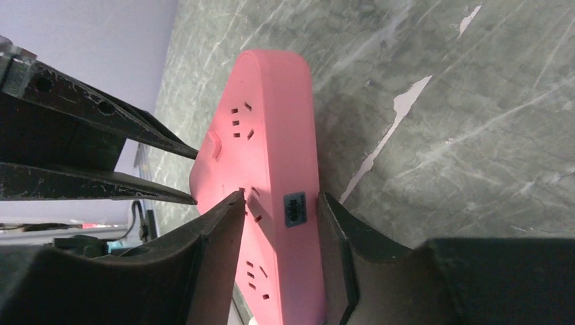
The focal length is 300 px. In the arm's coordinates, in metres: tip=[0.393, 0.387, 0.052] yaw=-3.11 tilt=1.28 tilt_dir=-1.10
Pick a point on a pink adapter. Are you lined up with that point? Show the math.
Pink adapter: pixel (256, 158)
Going straight down, the gripper lands at: (281, 197)
Gap right in the picture ~ 0.009 m, after correcting for the viewing angle (in raw pixels, the point is left of the landing spot)
Gap up in the picture ~ 0.017 m
Picture right, in the arm's axes = (cos(yaw), sin(yaw)) = (cos(-3.11), sin(-3.11)) = (-1.000, -0.032)
Picture up, in the arm's axes = (-sin(yaw), cos(yaw)) = (0.032, -1.000)
Move = gap right * picture right + gap up * picture up = 0.009 * (-1.000, -0.032) + 0.017 * (0.032, -1.000) = (-0.008, -0.017) m
New position = tip + move = (0.393, 0.387) + (-0.008, -0.017) = (0.385, 0.370) m
Length of the move = sqrt((-0.008)**2 + (-0.017)**2) = 0.019 m
Lined up (within 0.02 m)? 0.019 < 0.02, so yes
